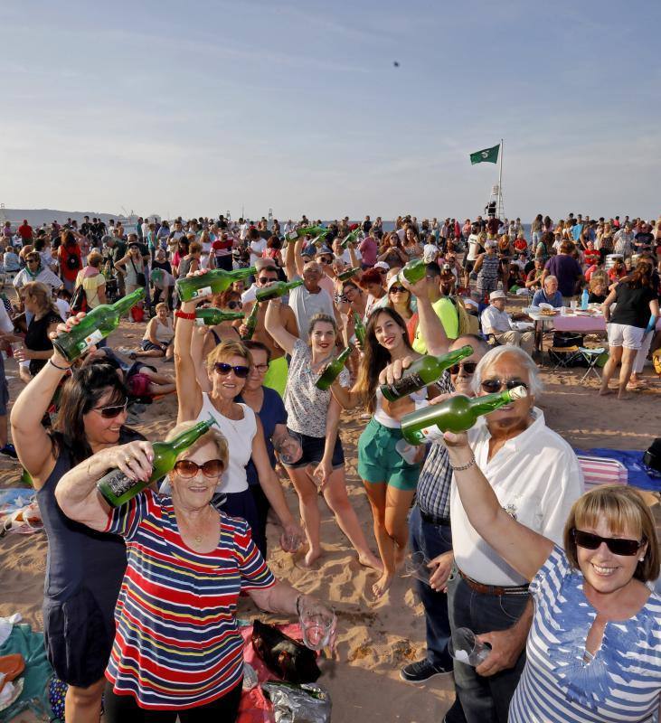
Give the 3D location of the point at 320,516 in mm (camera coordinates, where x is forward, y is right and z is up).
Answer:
(4934, -97, -1506)

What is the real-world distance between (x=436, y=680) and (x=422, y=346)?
8.28ft

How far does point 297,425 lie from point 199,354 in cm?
92

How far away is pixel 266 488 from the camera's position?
322cm

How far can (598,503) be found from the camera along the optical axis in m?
1.65

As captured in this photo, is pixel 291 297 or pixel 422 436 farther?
pixel 291 297

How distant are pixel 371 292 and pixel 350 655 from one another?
4.40 metres

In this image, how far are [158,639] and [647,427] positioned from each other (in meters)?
7.00

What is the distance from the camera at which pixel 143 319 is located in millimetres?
12570

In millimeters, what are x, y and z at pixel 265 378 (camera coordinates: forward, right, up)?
(4574, -586, -151)

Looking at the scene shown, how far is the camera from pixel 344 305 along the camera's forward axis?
20.8ft

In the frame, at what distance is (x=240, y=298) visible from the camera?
5469 millimetres

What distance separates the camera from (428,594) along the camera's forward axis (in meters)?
3.03

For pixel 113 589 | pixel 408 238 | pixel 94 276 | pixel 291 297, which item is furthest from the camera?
pixel 408 238

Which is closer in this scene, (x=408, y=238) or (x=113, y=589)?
(x=113, y=589)

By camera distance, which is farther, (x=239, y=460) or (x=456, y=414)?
(x=239, y=460)

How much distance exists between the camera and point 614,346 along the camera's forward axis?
757 centimetres

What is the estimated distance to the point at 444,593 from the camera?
3.03 meters

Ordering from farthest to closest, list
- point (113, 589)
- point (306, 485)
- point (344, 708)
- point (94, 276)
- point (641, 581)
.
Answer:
point (94, 276), point (306, 485), point (344, 708), point (113, 589), point (641, 581)

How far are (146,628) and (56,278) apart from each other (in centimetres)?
881

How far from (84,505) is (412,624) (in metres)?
2.66

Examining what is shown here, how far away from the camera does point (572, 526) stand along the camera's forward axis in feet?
5.57

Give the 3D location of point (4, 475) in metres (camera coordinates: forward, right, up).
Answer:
(5.51, -3.53, -1.24)
